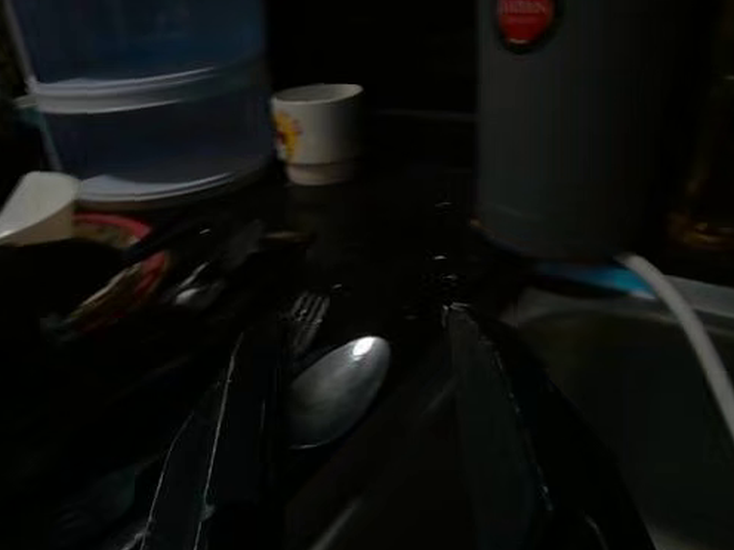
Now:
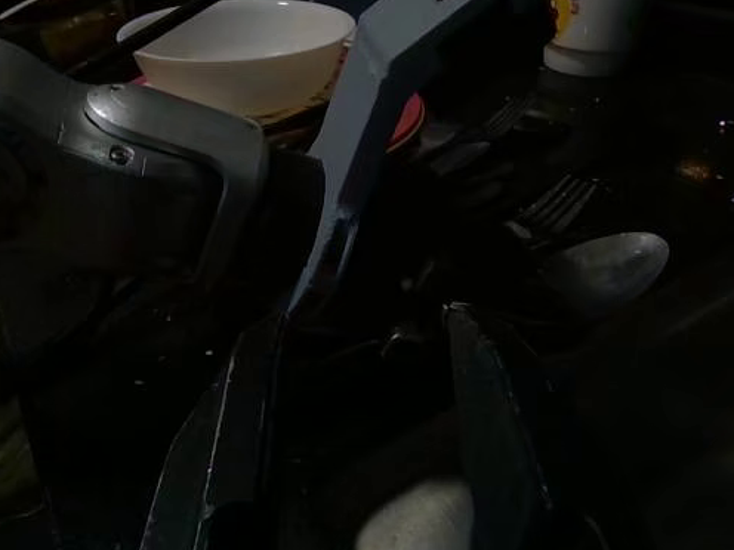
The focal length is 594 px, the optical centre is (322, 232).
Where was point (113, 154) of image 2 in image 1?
out of view
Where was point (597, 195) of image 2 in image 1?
[335, 303]
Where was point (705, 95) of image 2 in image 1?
[425, 182]
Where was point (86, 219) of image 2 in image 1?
out of view
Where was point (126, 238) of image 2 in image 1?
out of view
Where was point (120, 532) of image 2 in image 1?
out of view
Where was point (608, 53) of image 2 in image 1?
[339, 162]
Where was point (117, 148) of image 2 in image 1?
out of view
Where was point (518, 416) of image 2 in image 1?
on the gripper
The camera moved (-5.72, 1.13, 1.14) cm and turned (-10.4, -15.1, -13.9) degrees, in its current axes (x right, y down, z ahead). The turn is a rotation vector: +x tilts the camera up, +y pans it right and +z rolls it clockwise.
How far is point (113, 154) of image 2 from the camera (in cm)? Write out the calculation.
In image 1: out of view, so can't triangulate
Depth ~ 16.6 cm
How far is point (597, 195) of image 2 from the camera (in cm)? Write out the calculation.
In image 1: (335, 303)
Lens distortion: small
Corrected for the turn = (335, 303) rotated by (10.4, 15.1, 13.9) degrees = (490, 216)
Parallax in x = 490 - 597 = -107 px
Pixels from centre = 490 - 322 = 168 px
Depth = (focal length * move right - pixels from centre * move ahead) / parallax = (594 * (-5.72) - 168 * 1.14) / (-107) = (-3397.68 - 191.52) / (-107) = -3589.2 / (-107) = 33.5 cm
